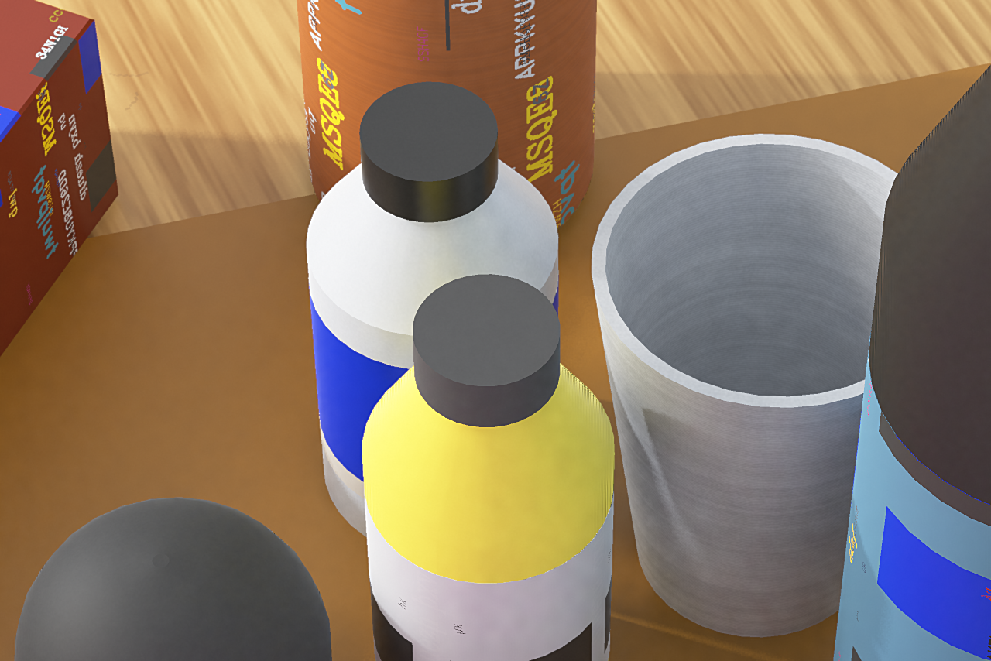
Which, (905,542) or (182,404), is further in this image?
(182,404)

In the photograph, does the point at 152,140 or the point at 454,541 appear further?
the point at 152,140

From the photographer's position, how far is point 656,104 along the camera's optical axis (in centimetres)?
90.6

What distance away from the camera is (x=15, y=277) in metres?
0.84

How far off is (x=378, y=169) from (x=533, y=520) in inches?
3.40

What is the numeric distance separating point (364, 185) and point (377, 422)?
0.06 meters

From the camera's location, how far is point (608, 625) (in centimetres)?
76.1

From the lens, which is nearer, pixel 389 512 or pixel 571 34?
pixel 389 512

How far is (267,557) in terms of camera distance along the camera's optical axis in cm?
73.4

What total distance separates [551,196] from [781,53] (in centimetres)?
9.5

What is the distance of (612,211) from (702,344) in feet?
0.20

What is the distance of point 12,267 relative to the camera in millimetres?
839

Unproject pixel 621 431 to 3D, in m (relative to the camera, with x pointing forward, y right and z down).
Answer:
(0.762, 0.028, 0.023)

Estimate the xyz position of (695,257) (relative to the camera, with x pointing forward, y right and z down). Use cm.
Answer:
(77.8, 4.6, -1.7)

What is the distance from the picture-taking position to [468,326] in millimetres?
692

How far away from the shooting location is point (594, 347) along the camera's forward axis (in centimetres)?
85.1

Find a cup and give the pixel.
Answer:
(749, 316)

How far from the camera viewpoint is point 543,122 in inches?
32.92
